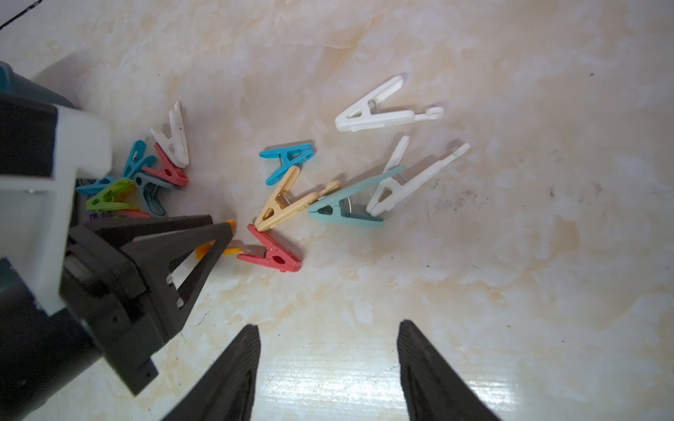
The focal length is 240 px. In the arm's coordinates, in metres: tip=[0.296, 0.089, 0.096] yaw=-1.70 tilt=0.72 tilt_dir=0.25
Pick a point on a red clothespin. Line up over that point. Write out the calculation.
Red clothespin: pixel (279, 259)
Spot straight below the gripper: (369, 300)
Offset right in the image ≈ -0.073 m
Offset up in the image ≈ 0.029 m
Image right, in the arm's axes = (cos(yaw), sin(yaw)) = (cos(-1.70), sin(-1.70)) = (-0.129, -0.992)
Image up, in the arm's axes = (-sin(yaw), cos(yaw)) = (0.992, -0.129)
Move = offset right · image right + offset up · image up = -0.073 · (-0.129, -0.992) + 0.029 · (0.992, -0.129) = (0.038, 0.069) m
Goal = tip + move = (0.296, 0.089) + (0.038, 0.069) = (0.334, 0.158) m
Distance to move = √(0.038² + 0.069²) = 0.079 m
Lined up to begin with (within 0.02 m)? 0.079 ≥ 0.02, so no
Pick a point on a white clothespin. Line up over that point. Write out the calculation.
White clothespin: pixel (403, 190)
Spot straight below the gripper: (369, 300)
Offset right in the image ≈ 0.030 m
Offset up in the image ≈ 0.074 m
Image right, in the arm's axes = (cos(yaw), sin(yaw)) = (cos(-1.70), sin(-1.70)) = (-0.129, -0.992)
Image up, in the arm's axes = (-sin(yaw), cos(yaw)) = (0.992, -0.129)
Move = offset right · image right + offset up · image up = 0.030 · (-0.129, -0.992) + 0.074 · (0.992, -0.129) = (0.070, -0.039) m
Goal = tip + move = (0.296, 0.089) + (0.070, -0.039) = (0.366, 0.050) m
Distance to move = √(0.070² + (-0.039)²) = 0.080 m
Lined up to begin with (within 0.02 m)? 0.080 ≥ 0.02, so no
